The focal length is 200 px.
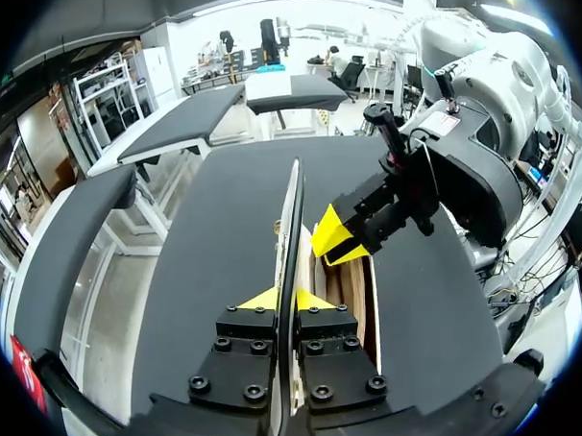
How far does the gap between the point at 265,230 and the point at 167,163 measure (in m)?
2.601

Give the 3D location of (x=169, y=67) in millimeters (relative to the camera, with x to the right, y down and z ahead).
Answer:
(-3066, -3839, 3407)

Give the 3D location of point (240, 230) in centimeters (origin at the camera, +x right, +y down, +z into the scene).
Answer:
(-11.0, 2.6, 43.5)

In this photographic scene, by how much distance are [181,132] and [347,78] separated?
3817mm

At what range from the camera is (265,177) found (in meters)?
0.563

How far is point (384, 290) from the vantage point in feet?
1.025

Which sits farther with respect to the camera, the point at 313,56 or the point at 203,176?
the point at 313,56

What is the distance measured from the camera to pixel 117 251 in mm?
1365

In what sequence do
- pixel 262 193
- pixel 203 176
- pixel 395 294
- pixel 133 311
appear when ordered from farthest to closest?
pixel 133 311, pixel 203 176, pixel 262 193, pixel 395 294

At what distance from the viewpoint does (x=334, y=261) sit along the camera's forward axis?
16.9 centimetres

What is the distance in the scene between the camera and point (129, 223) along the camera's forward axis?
1.485m

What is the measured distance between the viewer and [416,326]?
0.258 m

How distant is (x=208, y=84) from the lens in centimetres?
420.8

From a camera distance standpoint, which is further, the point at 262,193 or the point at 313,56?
the point at 313,56

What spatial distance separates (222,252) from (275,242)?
11.1 cm

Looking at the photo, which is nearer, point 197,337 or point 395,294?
point 197,337

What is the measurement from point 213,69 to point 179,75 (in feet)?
3.249

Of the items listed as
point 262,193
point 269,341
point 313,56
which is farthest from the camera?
point 313,56

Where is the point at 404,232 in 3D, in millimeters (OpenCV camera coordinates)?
(246, 32, 391)

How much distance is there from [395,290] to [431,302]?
0.080 meters

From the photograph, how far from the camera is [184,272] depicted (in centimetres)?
36.8

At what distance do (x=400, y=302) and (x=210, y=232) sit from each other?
41.4 cm

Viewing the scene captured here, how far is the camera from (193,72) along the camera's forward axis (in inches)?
157.82
